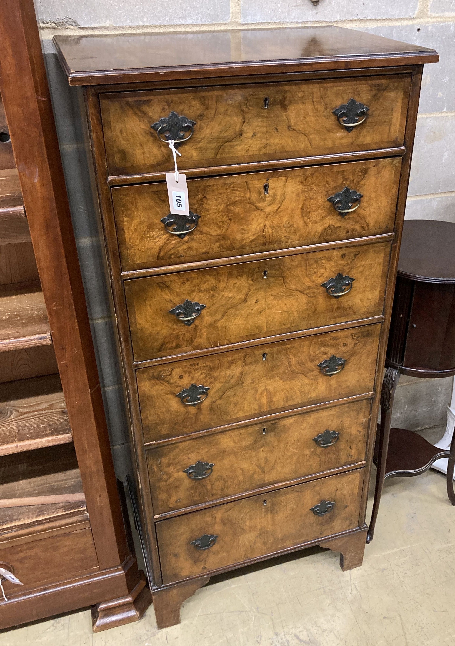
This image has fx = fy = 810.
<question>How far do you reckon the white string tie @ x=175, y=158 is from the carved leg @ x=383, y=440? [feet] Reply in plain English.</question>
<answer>In the real scene, the white string tie @ x=175, y=158 and the carved leg @ x=383, y=440 are separated by 3.0 ft, point to point.</answer>
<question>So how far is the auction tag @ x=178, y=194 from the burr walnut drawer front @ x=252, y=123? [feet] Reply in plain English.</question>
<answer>The auction tag @ x=178, y=194 and the burr walnut drawer front @ x=252, y=123 sit about 0.5 ft from each other.</answer>
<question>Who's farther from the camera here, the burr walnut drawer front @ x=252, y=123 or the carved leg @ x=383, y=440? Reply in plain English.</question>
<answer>Checking the burr walnut drawer front @ x=252, y=123 against the carved leg @ x=383, y=440, the farther from the camera turns out to be the carved leg.</answer>
